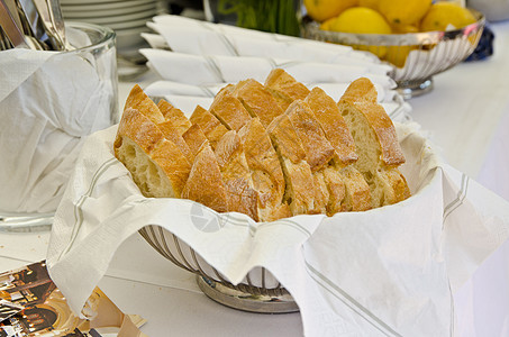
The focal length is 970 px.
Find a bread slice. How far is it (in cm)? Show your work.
Position in the image: (374, 143)
Edges: (354, 81), (393, 202)
Size in the image = √((393 − 354)² + (202 − 81)²) = 127 px
Physical size ≈ 10.4 cm
Distance = focal length × physical size ÷ size in the image = 970 × 10.4 ÷ 127 = 79.4 cm
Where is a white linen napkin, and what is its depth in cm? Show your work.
Position in the image: (252, 69)
Edges: (148, 64), (391, 80)
Size in the image = √((391 − 148)² + (80 − 64)²) = 244 px
Physical size ≈ 26.2 cm
Distance = focal length × physical size ÷ size in the image = 970 × 26.2 ÷ 244 = 104.2 cm
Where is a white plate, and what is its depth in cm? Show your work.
Position in the image: (114, 18)
Edges: (65, 18), (156, 14)
Size in the image = √((156 − 65)² + (18 − 14)²) = 91 px
Physical size ≈ 11.6 cm
Distance = focal length × physical size ÷ size in the image = 970 × 11.6 ÷ 91 = 123.6 cm
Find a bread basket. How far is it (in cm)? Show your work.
Position in the image: (410, 49)
Edges: (302, 34), (469, 54)
Size in the image = √((469 − 302)² + (54 − 34)²) = 168 px
Physical size ≈ 19.8 cm
Distance = focal length × physical size ÷ size in the image = 970 × 19.8 ÷ 168 = 114.3 cm
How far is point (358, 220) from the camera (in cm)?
70.7
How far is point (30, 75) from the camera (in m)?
0.832
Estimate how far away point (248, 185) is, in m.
0.739
